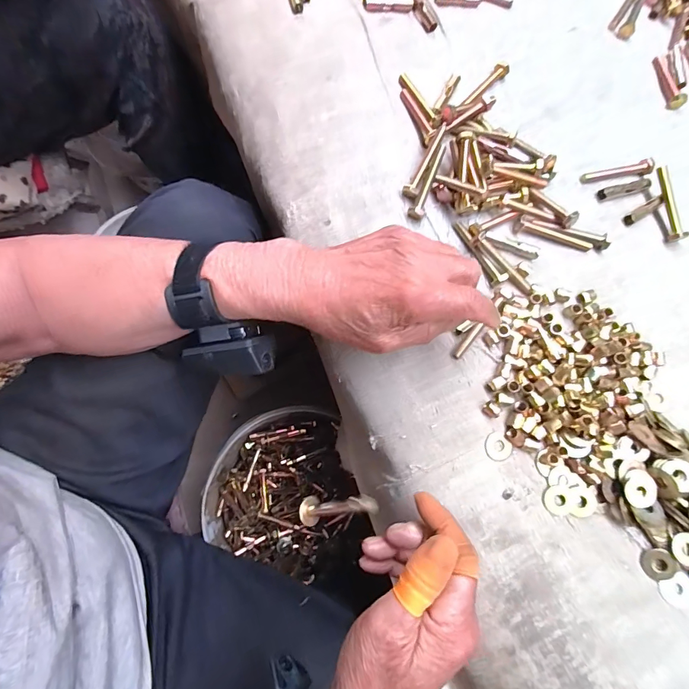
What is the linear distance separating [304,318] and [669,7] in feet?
1.77

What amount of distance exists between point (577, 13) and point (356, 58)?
0.25 metres

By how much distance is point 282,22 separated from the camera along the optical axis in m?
0.38

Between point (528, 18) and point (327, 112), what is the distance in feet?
0.81

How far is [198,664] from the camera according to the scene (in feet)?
1.14

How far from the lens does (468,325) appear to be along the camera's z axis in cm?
30.6

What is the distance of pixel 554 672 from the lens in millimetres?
252

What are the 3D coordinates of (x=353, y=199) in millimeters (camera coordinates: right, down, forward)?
(8, -125, 336)

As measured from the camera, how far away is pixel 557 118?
1.212 ft

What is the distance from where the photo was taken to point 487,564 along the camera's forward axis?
0.27m

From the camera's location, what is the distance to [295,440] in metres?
0.56

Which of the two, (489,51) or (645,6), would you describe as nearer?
(489,51)

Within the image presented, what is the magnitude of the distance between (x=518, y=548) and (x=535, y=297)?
189 millimetres

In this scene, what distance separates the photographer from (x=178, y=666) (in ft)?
1.12

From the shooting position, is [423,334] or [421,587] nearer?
[421,587]

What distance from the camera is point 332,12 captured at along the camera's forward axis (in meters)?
0.38

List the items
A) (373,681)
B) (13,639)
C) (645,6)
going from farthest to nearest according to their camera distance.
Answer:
(645,6) → (13,639) → (373,681)

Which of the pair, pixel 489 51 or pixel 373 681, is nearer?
pixel 373 681

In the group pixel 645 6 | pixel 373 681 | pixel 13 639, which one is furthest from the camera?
pixel 645 6

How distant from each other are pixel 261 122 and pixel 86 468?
13.86 inches

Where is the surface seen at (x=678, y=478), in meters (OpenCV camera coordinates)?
(0.234, 0.094, 0.273)

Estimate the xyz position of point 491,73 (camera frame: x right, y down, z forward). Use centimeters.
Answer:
(14.2, -26.2, 37.5)

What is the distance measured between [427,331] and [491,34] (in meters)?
0.34
